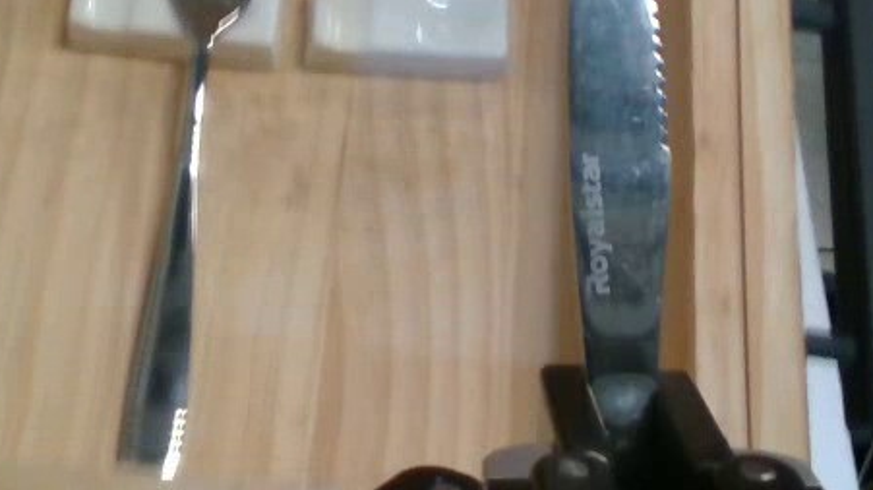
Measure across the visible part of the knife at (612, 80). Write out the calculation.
Physical size ≈ 1.4 cm
Edges: (569, 81), (662, 79)
Apparent size = √((662 - 569)² + (81 - 79)²) = 93 px
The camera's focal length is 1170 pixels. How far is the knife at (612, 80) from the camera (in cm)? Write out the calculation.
Distance = focal length × physical size / apparent size = 1170 × 1.4 / 93 = 17.6 cm
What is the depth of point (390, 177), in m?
0.428
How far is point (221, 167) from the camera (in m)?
0.422
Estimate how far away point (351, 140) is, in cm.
43.2
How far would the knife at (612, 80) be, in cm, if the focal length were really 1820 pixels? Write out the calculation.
Distance = focal length × physical size / apparent size = 1820 × 1.4 / 93 = 27.4 cm
